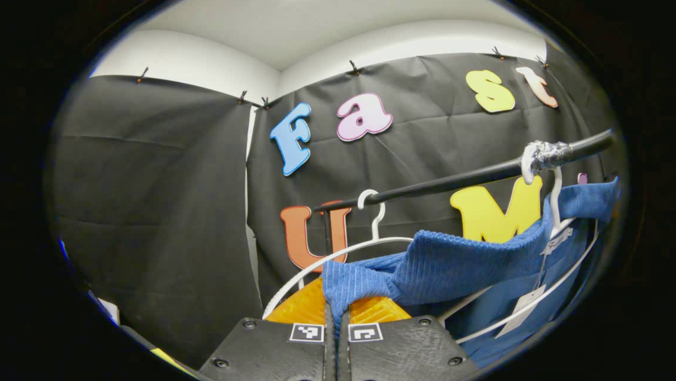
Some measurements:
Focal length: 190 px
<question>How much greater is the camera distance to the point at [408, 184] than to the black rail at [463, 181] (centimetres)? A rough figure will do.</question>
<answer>38 cm</answer>
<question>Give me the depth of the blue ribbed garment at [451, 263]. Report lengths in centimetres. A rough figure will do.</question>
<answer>10 cm</answer>
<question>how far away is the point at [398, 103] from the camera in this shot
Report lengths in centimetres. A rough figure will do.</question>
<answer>59 cm</answer>
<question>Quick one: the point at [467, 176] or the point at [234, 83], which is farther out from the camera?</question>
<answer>The point at [234, 83]</answer>
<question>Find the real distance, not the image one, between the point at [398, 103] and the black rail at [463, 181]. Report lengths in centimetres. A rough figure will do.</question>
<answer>57 cm</answer>
